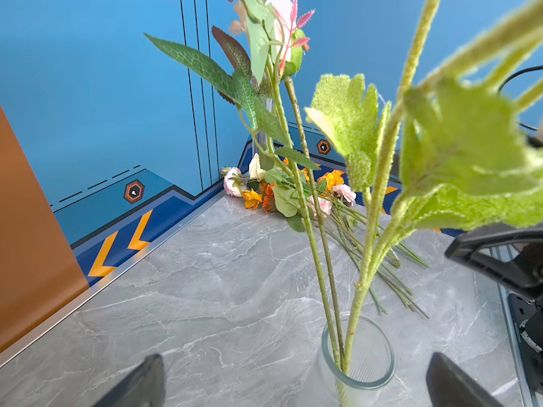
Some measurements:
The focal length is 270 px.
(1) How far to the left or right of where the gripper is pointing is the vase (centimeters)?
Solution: right by 3.5
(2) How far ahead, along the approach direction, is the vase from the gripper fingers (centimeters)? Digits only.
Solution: 8.3
